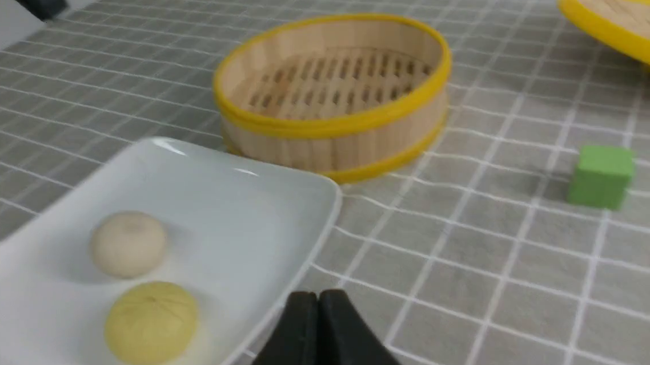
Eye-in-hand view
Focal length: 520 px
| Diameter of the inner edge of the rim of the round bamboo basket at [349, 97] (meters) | 0.22 |
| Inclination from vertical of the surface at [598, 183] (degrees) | 2 |
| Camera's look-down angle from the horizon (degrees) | 38 |
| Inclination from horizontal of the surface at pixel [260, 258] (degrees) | 1 |
